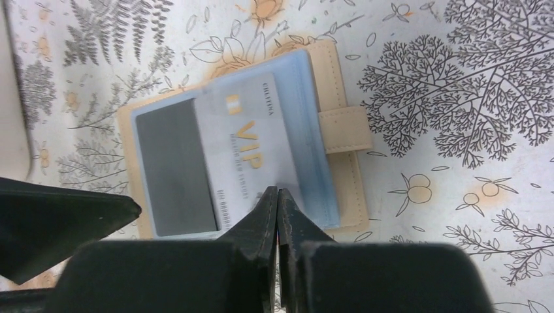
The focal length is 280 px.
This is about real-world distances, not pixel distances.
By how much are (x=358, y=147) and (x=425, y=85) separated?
0.045 meters

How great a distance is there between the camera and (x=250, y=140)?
0.531 ft

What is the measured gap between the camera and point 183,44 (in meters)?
0.189

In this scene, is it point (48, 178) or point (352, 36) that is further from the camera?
point (48, 178)

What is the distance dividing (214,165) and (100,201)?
2.46 inches

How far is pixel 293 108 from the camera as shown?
0.486 ft

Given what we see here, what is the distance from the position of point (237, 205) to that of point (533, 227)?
147 millimetres

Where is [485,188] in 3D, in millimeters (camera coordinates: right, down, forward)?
(97, 14, 132)

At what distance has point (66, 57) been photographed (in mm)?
232

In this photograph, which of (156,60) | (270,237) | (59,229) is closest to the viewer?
(270,237)

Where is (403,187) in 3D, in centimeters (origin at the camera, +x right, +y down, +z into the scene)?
(6.4, 1.4, 14.5)

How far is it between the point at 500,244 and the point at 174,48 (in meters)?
0.219

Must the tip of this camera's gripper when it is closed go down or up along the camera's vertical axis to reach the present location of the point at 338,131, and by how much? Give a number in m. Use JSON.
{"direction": "up", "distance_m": 0.032}

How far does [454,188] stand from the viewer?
5.38 inches

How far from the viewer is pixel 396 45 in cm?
14.3

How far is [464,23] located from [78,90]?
27.0 cm

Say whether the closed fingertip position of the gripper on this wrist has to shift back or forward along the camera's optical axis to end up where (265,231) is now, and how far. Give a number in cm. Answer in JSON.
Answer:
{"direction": "back", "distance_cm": 6.2}

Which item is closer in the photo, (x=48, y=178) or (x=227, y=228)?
(x=227, y=228)

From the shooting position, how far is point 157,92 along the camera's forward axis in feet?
0.655

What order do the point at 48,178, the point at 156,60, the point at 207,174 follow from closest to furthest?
the point at 207,174 < the point at 156,60 < the point at 48,178

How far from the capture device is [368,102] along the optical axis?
149mm

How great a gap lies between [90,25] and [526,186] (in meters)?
0.301

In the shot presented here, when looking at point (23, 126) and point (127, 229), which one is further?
point (23, 126)

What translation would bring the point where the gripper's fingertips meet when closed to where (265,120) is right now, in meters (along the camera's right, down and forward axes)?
(-0.007, -0.040, 0.007)

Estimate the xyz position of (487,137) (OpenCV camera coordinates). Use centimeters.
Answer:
(9.7, -1.0, 13.1)

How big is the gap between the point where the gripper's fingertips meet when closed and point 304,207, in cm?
1.6

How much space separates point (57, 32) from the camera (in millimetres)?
234
